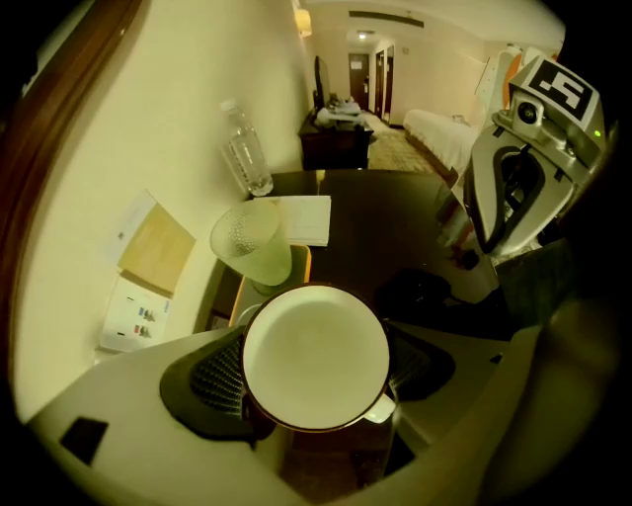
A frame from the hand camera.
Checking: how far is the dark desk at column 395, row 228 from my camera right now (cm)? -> 25.6 centimeters
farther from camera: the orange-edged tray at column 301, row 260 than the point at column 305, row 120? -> no
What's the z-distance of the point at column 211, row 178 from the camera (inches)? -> 9.7 inches
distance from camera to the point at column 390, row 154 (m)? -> 1.855 meters
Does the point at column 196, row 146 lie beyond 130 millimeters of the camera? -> yes
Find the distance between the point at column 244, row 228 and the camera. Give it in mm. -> 169 millimeters
